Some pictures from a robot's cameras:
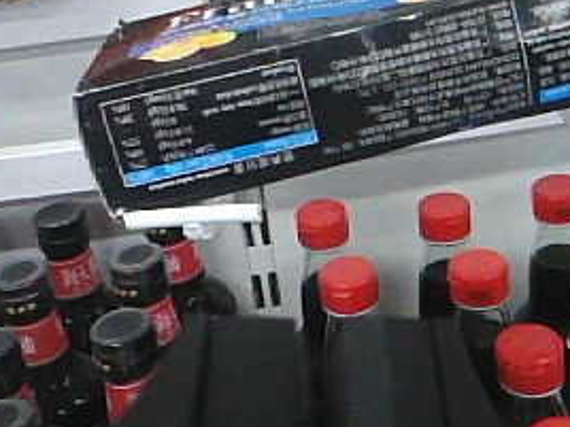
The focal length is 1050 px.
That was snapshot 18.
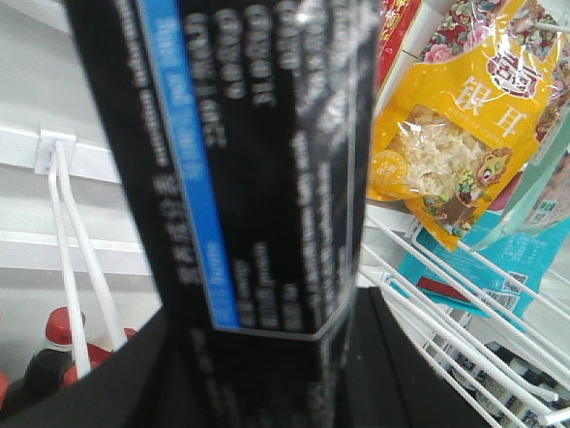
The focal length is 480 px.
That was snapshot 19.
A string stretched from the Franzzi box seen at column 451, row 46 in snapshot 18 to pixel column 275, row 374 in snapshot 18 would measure 7.2 inches.
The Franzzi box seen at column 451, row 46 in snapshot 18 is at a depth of 10.6 inches.
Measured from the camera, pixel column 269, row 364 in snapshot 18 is 4.1 inches away.
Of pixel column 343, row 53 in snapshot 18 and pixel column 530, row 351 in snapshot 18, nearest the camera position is pixel column 343, row 53 in snapshot 18.
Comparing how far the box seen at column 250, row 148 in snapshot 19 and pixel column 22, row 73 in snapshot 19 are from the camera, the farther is pixel column 22, row 73 in snapshot 19.
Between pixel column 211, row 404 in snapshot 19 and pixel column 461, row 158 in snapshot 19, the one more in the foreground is pixel column 211, row 404 in snapshot 19.
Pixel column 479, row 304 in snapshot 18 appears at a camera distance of 21.9 inches.
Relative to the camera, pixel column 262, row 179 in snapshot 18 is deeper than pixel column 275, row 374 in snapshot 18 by 7.2 inches.
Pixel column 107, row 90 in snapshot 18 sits 10.7 inches from the camera.
